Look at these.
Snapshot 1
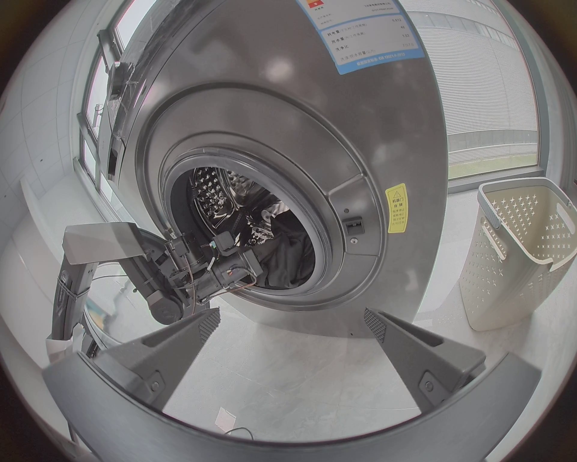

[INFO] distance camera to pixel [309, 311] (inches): 14
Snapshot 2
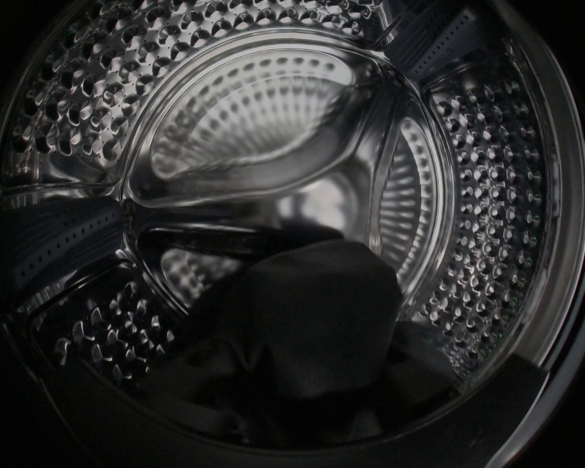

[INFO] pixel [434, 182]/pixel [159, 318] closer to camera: pixel [159, 318]
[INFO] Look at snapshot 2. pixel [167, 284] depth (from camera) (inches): 7
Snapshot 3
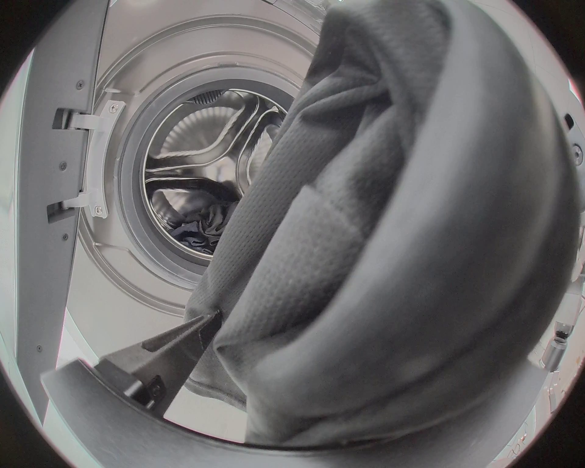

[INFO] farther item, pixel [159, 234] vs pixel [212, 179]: pixel [212, 179]
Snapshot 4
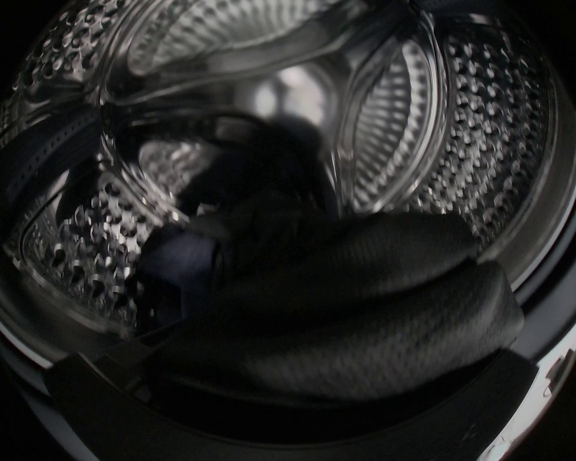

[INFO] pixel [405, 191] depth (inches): 9
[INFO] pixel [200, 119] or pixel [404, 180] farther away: pixel [404, 180]
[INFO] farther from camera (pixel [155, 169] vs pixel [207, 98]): pixel [155, 169]
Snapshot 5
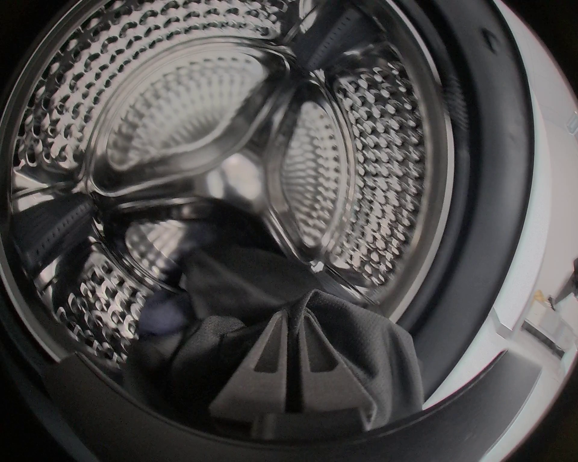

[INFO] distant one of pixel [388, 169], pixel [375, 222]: pixel [375, 222]
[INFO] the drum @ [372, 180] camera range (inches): 11
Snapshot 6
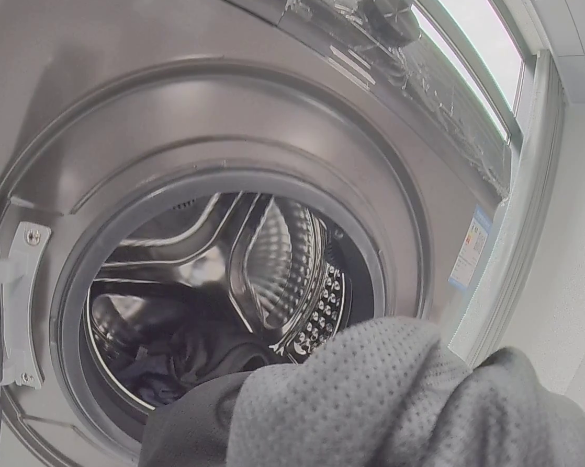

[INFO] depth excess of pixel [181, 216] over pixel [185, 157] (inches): 10
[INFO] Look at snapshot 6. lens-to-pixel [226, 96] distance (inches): 7
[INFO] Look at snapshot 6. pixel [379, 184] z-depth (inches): 10
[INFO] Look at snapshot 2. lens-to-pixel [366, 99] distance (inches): 6
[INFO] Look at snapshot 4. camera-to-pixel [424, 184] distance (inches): 8
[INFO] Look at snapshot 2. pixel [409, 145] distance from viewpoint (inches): 7
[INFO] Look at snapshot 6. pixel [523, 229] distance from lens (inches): 62
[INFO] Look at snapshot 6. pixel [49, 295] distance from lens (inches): 6
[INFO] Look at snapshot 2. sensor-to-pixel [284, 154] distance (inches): 5
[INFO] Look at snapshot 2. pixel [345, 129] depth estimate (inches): 5
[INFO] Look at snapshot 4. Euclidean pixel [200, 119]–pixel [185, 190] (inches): 4
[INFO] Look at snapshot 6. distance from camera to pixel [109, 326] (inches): 16
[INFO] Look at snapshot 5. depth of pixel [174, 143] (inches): 7
